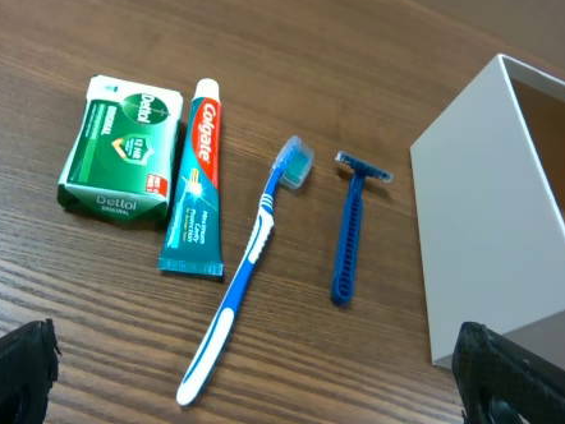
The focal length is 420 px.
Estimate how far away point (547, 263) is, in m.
0.19
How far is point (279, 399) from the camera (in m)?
0.20
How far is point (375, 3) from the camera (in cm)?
51.1
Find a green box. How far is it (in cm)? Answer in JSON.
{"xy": [116, 174], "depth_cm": 21.6}
